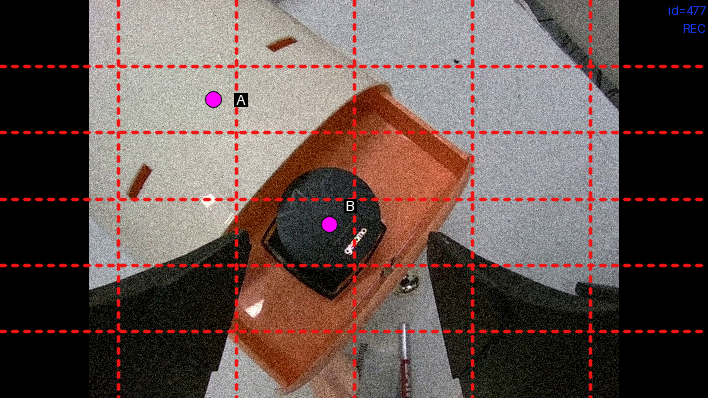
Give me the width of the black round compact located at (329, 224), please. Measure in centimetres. 6.1
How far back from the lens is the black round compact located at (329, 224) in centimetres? 18.7
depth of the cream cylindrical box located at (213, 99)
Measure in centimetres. 17.4
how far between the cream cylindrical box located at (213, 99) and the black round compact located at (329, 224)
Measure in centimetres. 9.2
